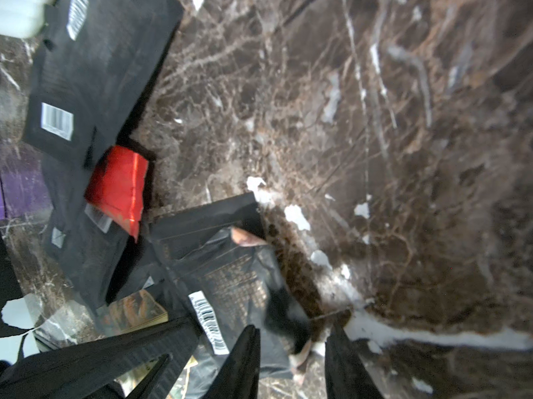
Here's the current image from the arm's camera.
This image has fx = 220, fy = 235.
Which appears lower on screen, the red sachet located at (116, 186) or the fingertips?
the fingertips

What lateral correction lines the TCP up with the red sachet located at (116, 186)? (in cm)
11.2cm to the left

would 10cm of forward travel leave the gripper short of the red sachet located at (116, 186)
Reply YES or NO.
NO

